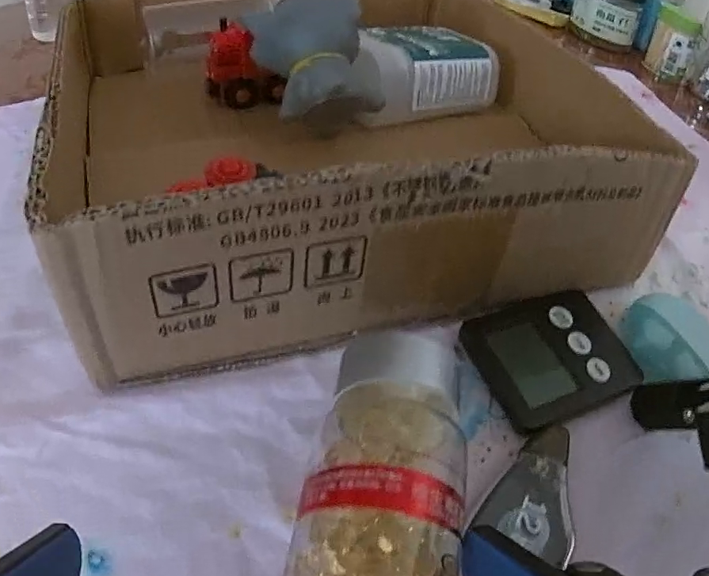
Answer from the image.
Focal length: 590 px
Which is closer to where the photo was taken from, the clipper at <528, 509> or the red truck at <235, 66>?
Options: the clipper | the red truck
the clipper
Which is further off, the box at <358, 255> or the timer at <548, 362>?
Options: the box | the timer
the timer
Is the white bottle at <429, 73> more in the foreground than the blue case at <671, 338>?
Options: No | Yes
No
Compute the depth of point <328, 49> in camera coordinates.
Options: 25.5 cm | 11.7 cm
25.5 cm
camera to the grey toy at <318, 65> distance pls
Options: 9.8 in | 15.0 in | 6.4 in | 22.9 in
9.8 in
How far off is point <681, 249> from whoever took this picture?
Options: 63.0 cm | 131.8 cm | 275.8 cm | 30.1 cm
30.1 cm
